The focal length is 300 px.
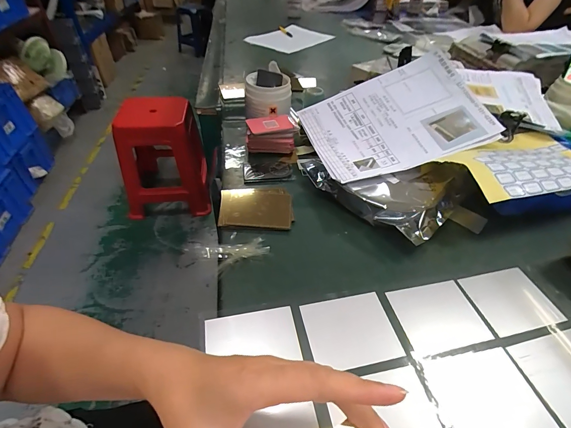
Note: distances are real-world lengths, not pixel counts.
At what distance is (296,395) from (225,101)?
0.644 meters

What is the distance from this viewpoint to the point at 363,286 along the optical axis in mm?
380

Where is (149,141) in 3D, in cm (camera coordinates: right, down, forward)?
(-57.1, -30.5, 124.8)

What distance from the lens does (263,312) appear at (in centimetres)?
35.2

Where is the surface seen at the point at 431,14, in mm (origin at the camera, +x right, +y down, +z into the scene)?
(696, -952, 1417)

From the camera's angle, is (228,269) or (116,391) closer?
(116,391)

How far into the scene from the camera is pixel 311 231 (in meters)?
0.439

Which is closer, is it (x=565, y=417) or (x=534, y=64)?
(x=565, y=417)

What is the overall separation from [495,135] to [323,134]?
279 millimetres

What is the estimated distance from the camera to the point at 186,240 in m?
1.349

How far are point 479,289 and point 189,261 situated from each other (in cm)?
112.0

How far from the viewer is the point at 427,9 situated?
1.475 metres

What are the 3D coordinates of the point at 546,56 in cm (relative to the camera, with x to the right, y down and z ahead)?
(64.1, -38.8, 73.1)

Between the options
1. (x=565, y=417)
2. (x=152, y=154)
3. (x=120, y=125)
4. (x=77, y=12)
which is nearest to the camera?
(x=565, y=417)

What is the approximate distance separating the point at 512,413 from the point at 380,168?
33.7 centimetres

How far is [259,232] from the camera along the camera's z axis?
1.434 feet

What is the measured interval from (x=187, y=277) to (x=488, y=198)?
1.102 metres

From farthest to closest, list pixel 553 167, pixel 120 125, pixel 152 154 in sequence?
pixel 152 154 → pixel 120 125 → pixel 553 167

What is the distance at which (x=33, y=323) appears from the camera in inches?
10.79

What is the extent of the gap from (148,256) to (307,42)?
1.058 meters

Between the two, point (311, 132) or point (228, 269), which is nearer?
point (228, 269)

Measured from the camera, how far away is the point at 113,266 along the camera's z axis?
49.00 inches

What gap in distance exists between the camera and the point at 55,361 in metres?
0.251
